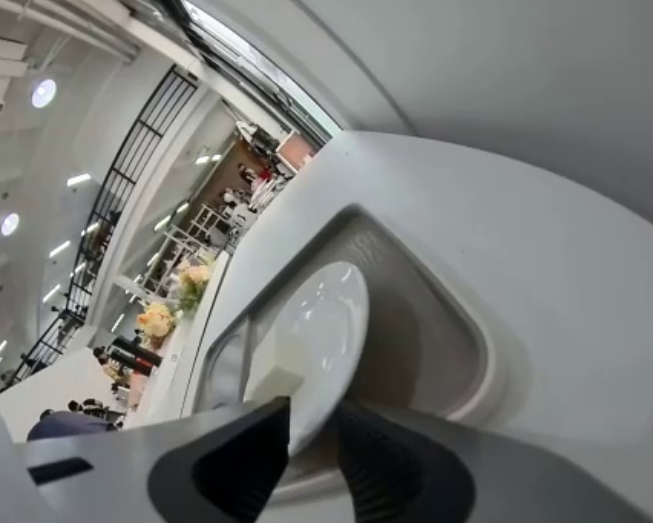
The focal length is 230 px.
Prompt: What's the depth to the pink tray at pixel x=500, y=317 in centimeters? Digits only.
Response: not visible

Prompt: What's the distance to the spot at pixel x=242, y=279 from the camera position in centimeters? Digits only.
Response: 52.3

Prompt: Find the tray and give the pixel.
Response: x=468, y=351

